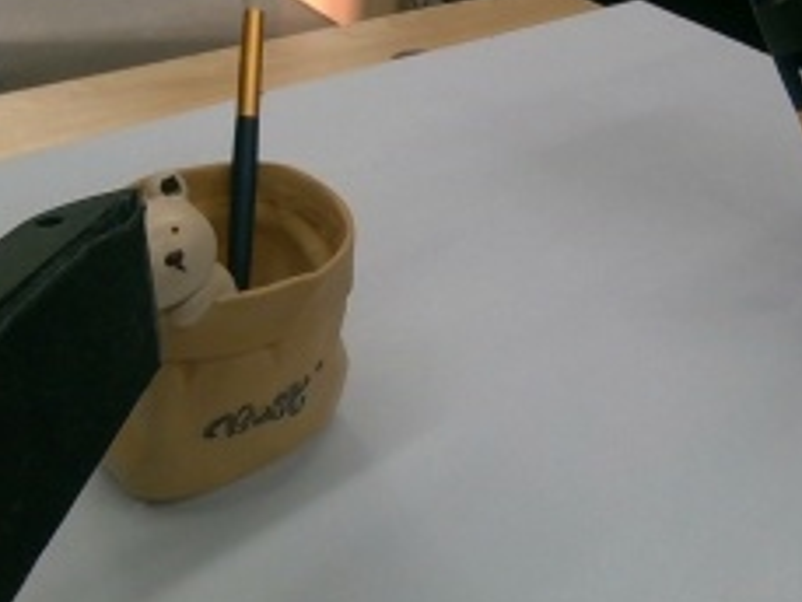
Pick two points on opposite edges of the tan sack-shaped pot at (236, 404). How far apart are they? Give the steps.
Actual size: about 10.0 cm
Opposite edges: (197, 490), (321, 182)
Apparent size = sqrt((321 - 197)^2 + (490 - 182)^2) = 332 px
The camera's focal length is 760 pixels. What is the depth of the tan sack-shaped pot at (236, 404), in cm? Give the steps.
Depth = focal length * actual size / apparent size = 760 * 10.0 / 332 = 22.9 cm
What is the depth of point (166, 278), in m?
0.178
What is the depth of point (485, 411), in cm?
27.7
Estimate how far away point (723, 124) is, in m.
0.505
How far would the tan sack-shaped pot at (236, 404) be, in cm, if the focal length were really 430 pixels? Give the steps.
Depth = focal length * actual size / apparent size = 430 * 10.0 / 332 = 13.0 cm
